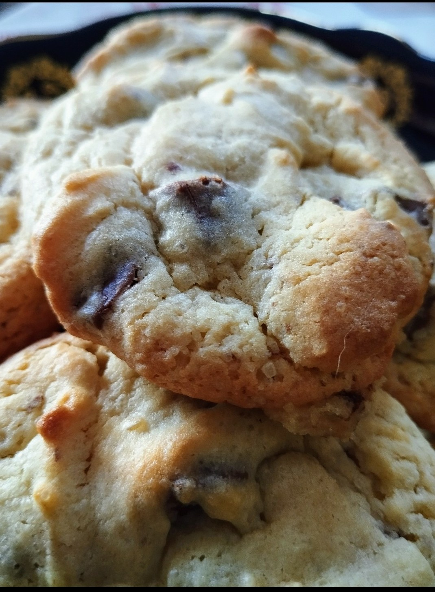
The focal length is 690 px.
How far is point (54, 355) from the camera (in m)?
0.136
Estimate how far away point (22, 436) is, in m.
0.129
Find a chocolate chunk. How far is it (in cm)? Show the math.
Location: (208, 477)
Opposite edges: (173, 482), (247, 471)
Size in pixels = √((247 - 173)² + (482 - 471)²) = 75 px
Real size ≈ 1.3 cm
Distance from the camera = focal length · real size / size in pixels = 690 · 1.3 / 75 = 12.0 cm
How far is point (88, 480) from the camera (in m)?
0.124
